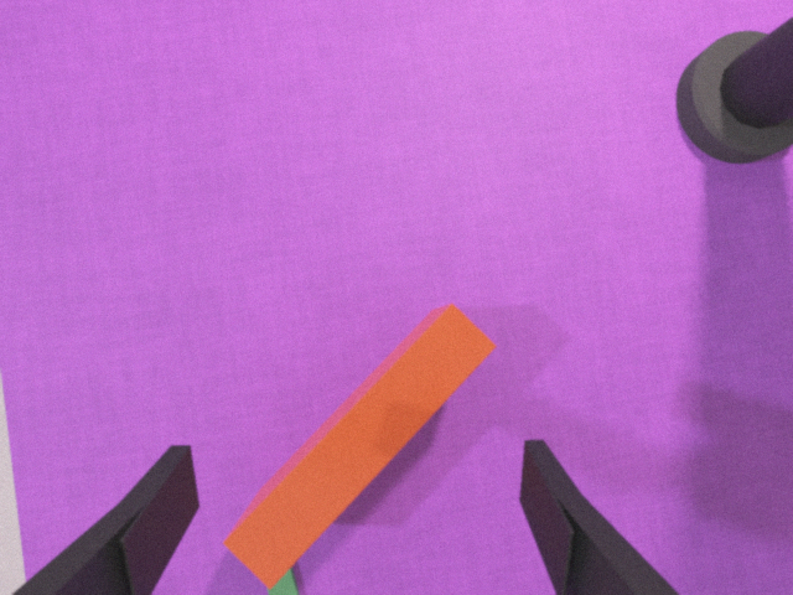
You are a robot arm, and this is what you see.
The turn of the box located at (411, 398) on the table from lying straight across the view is 46°.
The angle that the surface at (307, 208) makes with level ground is 0°.
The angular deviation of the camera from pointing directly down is 5°.
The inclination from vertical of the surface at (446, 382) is 90°.
